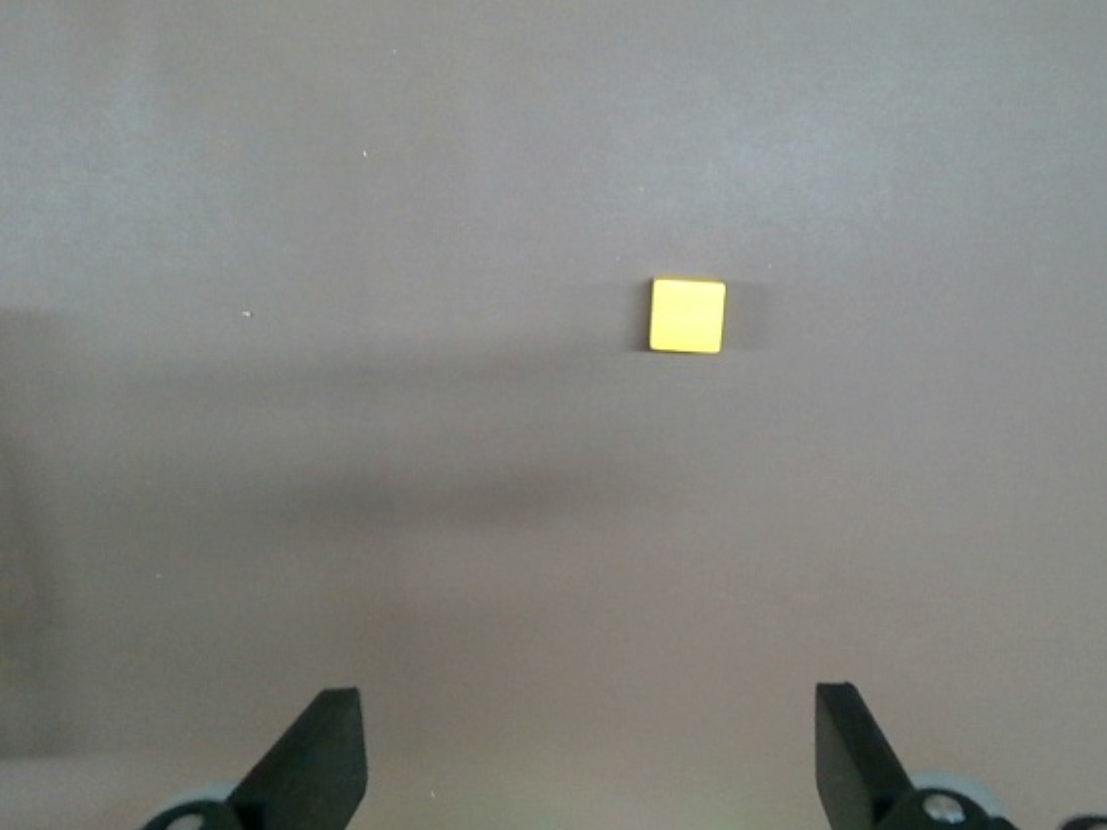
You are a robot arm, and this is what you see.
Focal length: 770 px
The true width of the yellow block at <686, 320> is 0.050 m.
